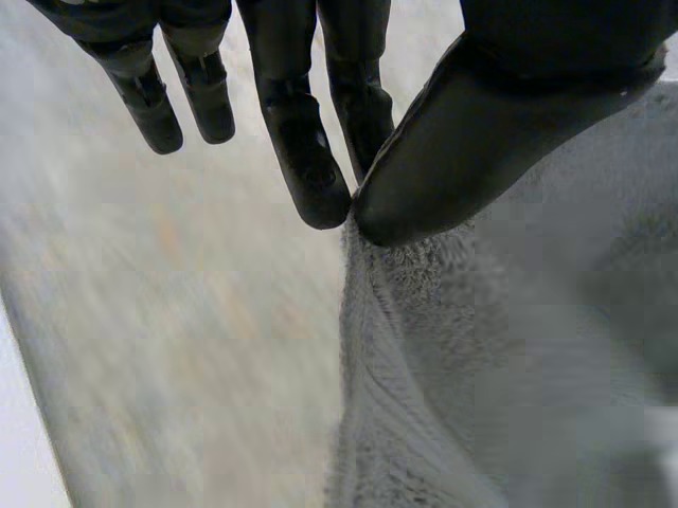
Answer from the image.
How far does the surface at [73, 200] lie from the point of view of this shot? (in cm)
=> 58.9 centimetres
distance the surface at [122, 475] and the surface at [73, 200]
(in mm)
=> 378 millimetres
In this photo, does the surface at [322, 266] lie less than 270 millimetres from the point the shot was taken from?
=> no
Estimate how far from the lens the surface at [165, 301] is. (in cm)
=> 56.6 centimetres
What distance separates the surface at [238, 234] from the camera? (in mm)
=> 595 millimetres
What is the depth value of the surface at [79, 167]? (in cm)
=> 60.1 centimetres
